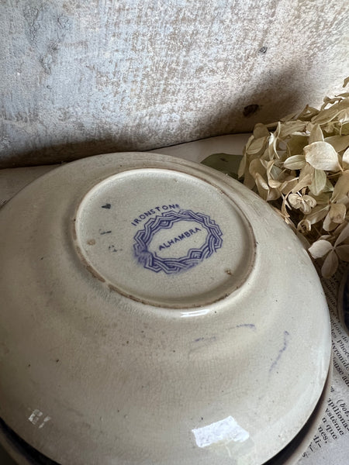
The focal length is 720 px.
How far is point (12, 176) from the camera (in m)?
0.385
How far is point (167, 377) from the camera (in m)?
0.249
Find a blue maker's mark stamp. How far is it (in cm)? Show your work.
Location: (191, 253)
Endpoints: (134, 252), (221, 231)
Apparent size = √((221 − 134)² + (252 − 231)²) = 89 px
Actual size ≈ 3.5 cm
Depth = focal length × actual size ÷ apparent size = 720 × 3.5 ÷ 89 = 28.3 cm
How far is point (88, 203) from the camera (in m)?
0.289
